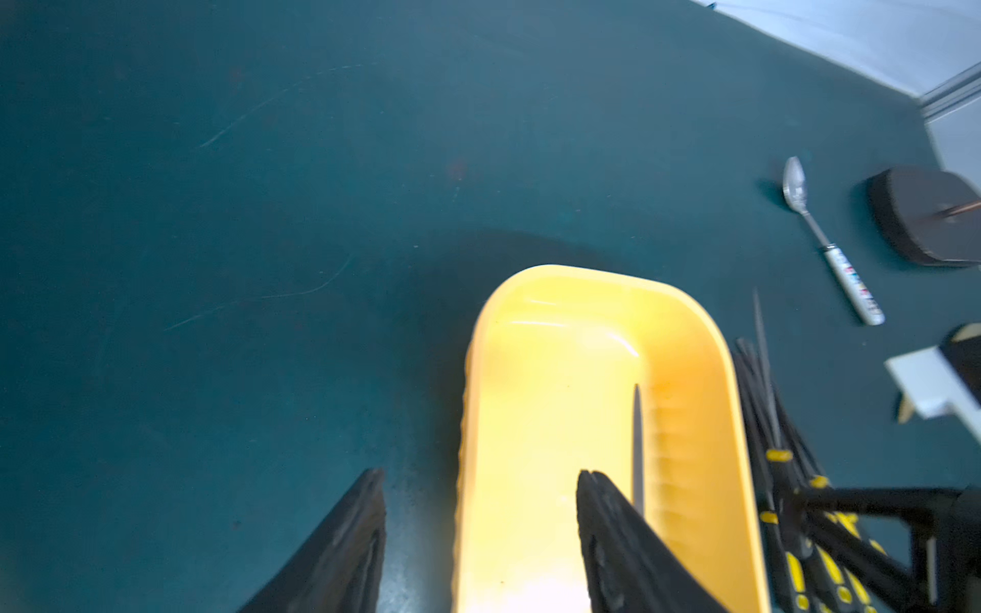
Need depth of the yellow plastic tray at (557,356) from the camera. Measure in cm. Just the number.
24.3
